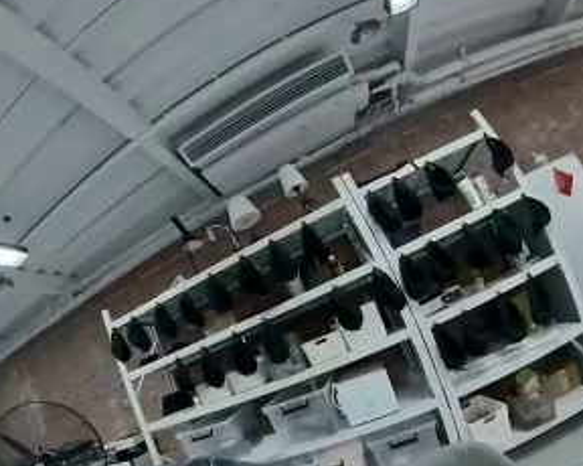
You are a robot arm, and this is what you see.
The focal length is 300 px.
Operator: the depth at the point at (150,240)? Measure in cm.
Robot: 309.5 cm
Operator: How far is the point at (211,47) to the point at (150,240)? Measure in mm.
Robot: 1984 mm
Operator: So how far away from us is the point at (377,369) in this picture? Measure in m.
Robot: 1.905 m
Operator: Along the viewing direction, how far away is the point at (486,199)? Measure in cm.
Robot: 204.2 cm
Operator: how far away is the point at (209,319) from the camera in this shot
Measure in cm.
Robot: 213.5 cm
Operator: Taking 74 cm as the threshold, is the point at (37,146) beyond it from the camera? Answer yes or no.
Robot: yes
